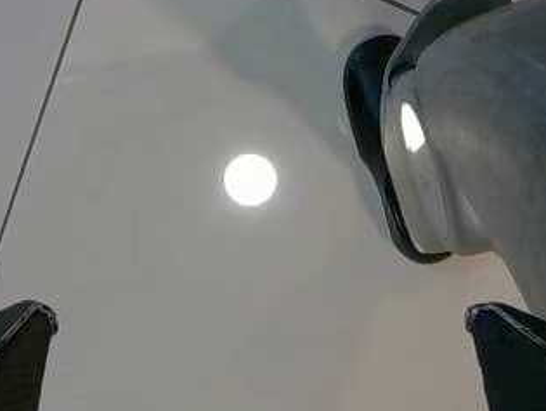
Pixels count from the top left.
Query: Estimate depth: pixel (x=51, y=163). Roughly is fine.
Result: 0.65 m
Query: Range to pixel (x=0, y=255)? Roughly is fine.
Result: 0.67 m
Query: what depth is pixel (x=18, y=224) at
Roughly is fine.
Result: 0.67 m
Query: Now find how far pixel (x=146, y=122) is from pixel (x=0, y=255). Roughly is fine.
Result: 0.20 m
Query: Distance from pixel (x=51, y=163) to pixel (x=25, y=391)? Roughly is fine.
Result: 0.59 m
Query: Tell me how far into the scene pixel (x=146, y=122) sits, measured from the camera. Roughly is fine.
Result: 0.64 m
